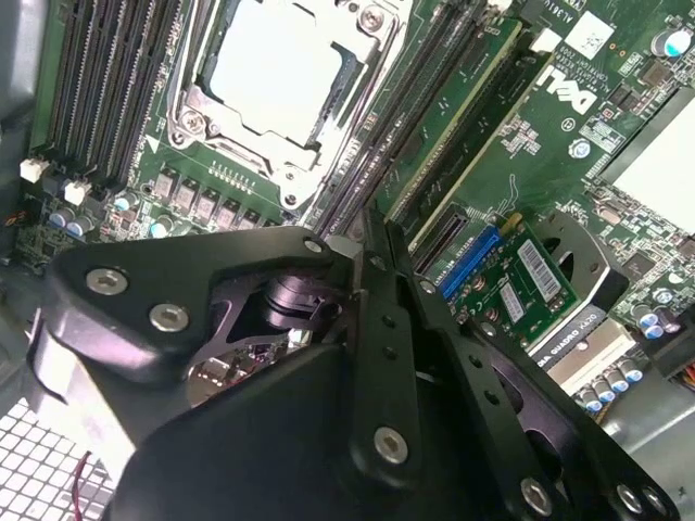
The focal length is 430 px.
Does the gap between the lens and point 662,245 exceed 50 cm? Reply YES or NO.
NO
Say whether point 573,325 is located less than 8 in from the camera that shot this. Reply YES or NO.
YES
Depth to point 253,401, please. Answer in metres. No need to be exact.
0.07
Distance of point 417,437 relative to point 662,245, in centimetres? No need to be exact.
18
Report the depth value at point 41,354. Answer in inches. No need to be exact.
3
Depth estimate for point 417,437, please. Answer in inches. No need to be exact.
3
